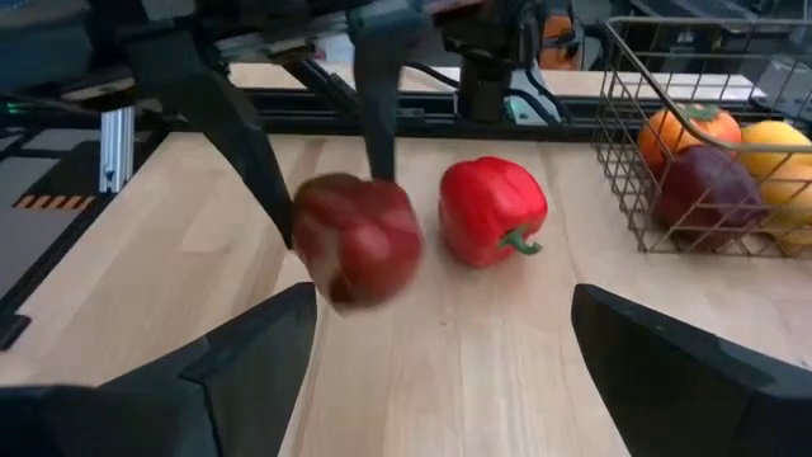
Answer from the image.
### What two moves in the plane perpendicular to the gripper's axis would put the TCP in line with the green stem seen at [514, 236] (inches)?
right 2.6; down 2.1

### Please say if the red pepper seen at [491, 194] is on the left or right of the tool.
right

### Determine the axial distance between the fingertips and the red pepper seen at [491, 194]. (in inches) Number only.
7.3

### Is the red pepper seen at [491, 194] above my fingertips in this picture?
yes

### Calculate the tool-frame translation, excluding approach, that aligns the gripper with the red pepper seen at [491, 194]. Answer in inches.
right 1.9; down 0.9

